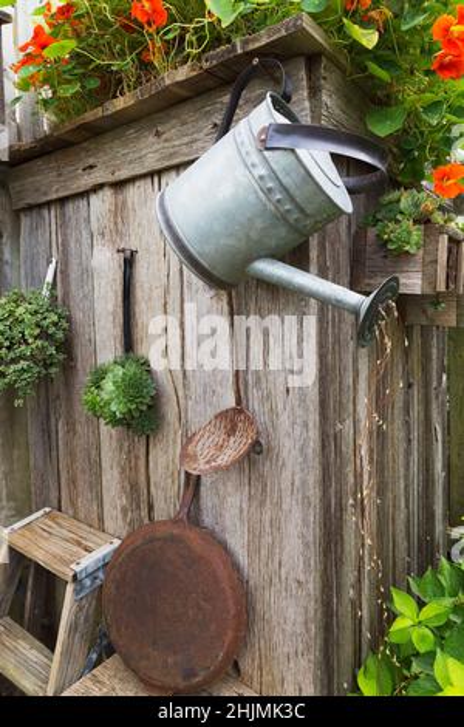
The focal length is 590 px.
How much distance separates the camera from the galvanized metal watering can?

96.9 cm

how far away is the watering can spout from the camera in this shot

96.6 cm

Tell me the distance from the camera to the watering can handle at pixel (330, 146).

92.1 cm

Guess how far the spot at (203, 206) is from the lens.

101.5 cm

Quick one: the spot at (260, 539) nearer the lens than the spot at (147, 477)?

Yes

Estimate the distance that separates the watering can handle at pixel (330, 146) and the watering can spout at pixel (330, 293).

23.0 cm

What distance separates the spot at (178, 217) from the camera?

104.3 cm

